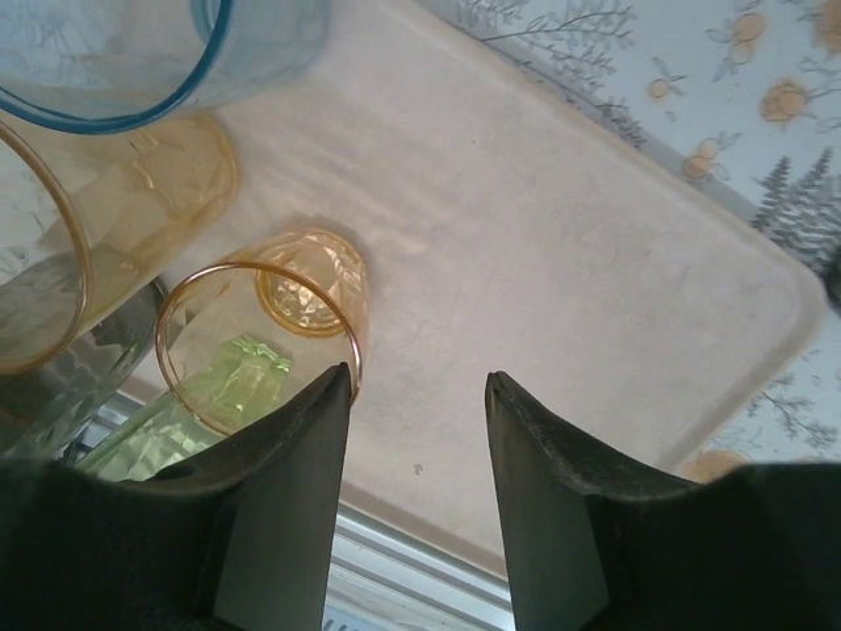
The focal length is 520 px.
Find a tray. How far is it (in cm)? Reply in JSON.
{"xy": [532, 250], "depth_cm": 27.2}
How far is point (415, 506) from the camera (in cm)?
35.0
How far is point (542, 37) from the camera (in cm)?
23.4
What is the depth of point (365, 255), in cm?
28.0
